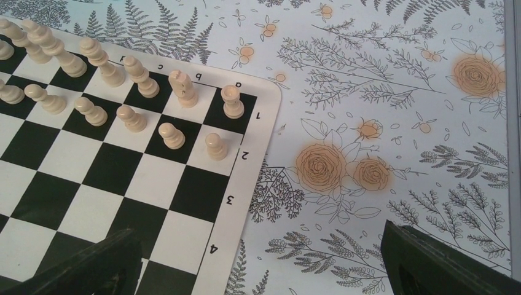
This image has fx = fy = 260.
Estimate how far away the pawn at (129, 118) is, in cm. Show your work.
Real span ~ 2.5 cm
Endpoints: (117, 110), (144, 128)
Span in the image = sqrt((144 - 117)**2 + (128 - 110)**2) = 32 px
Distance = focal length * real span / span in the image = 260 * 2.5 / 32 = 20.3 cm
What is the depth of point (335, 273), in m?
0.186
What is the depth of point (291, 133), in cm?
22.2
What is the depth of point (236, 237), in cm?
19.3
